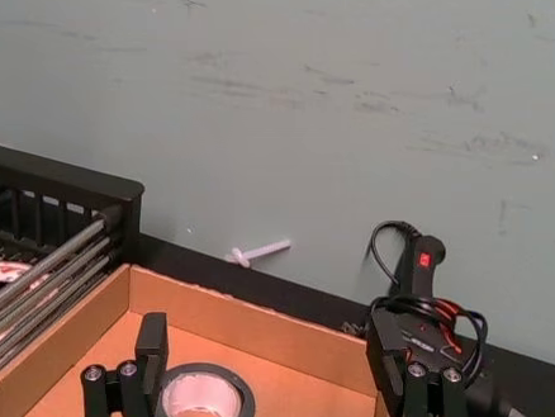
Q1. Estimate the real-world distance between the black box at x=34, y=167 and the brown box at x=248, y=323. I need it in centimeters. Leave out the unit.
A1. 20.9

Q2. How far back from the lens is the black glue gun at x=420, y=265 (centimeters)? Leave out the unit.
A2. 36.8

Q3. what depth is the surface at x=178, y=137 at
I need it in centimeters. Leave out the unit.
A3. 44.6

